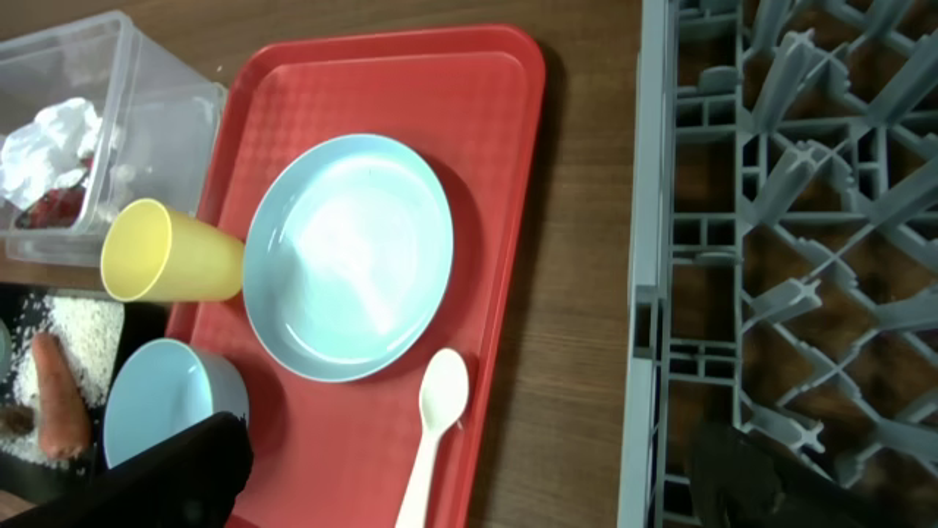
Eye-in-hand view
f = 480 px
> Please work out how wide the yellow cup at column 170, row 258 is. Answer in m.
Roughly 0.066 m.
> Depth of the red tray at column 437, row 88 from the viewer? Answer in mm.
It's about 368 mm away.
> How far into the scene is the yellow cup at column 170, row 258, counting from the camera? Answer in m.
0.331 m from the camera.
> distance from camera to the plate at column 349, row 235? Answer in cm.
It's about 37.1 cm away.
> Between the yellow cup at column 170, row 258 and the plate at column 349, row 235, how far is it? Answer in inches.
My estimate is 4.9 in.
